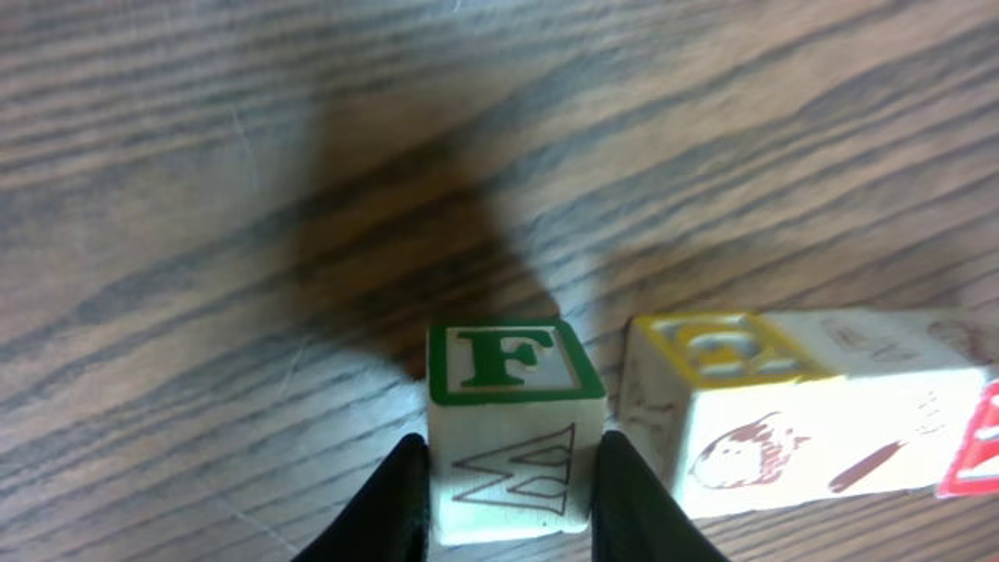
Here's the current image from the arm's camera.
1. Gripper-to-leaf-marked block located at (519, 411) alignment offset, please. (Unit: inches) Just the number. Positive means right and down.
+0.1, -0.7
